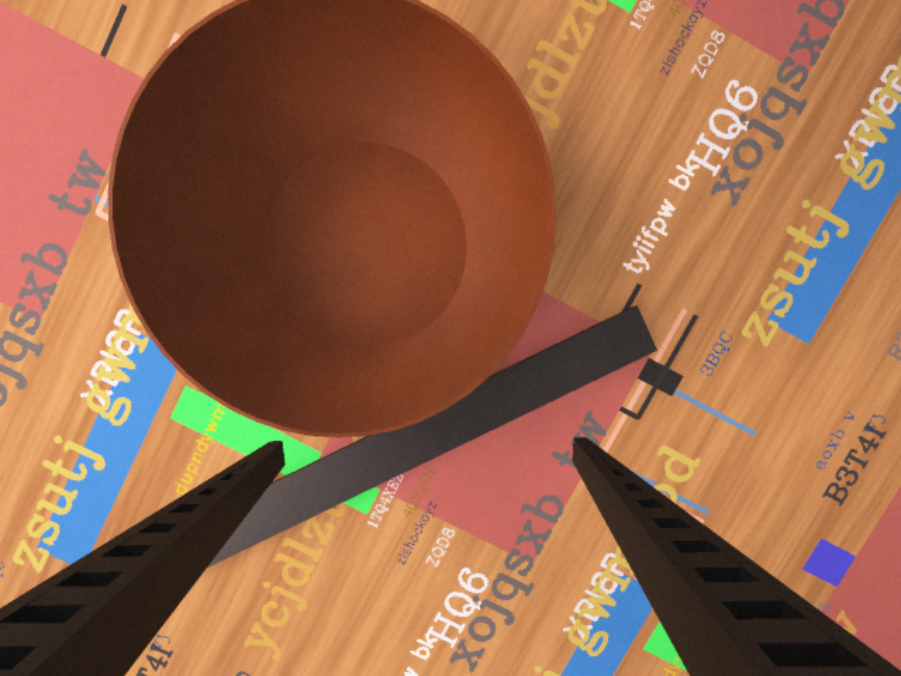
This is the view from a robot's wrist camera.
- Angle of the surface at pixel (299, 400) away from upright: 21 deg
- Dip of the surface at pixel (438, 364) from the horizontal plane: 54 deg
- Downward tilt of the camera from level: 86 deg
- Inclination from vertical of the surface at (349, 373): 43 deg
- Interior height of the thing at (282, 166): 4.2 centimetres
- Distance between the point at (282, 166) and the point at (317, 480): 13.7 centimetres
